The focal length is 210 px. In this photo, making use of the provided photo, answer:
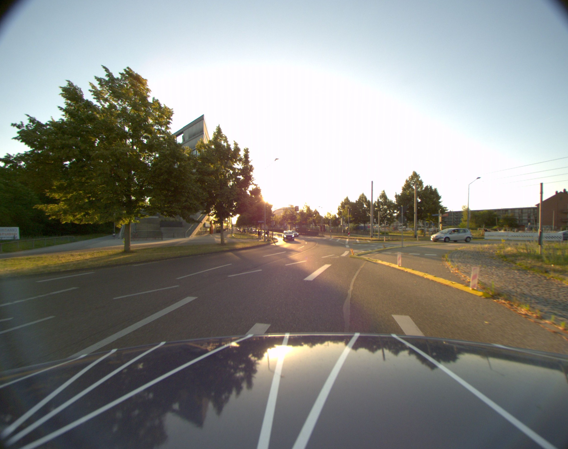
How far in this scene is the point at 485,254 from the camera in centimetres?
1065

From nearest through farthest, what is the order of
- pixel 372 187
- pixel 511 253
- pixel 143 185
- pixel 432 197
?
1. pixel 511 253
2. pixel 143 185
3. pixel 372 187
4. pixel 432 197

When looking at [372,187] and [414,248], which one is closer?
[414,248]

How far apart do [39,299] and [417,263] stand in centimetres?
1270

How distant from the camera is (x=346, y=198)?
77464 millimetres

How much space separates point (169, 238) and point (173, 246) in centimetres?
1807

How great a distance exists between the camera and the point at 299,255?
1296cm

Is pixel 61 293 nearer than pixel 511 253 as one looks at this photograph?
Yes

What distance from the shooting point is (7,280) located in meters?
7.24

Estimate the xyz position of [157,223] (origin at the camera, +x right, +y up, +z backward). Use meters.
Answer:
(-25.57, 0.19, -42.26)

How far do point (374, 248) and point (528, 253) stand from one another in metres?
7.80

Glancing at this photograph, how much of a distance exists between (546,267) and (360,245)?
515 inches

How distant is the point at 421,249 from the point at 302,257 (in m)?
9.10

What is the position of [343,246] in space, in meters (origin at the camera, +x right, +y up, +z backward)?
(5.45, -2.04, -18.74)

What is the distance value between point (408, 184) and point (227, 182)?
4503 centimetres

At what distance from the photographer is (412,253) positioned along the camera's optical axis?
1267 centimetres

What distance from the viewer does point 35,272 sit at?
8744 mm

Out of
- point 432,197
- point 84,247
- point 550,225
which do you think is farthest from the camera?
point 550,225

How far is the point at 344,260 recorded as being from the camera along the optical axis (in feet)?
33.8

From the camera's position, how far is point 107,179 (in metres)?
11.5

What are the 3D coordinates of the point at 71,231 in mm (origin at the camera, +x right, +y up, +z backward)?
(-52518, -1713, -52001)

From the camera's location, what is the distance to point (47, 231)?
44392 mm

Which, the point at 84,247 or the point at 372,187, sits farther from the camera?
the point at 372,187
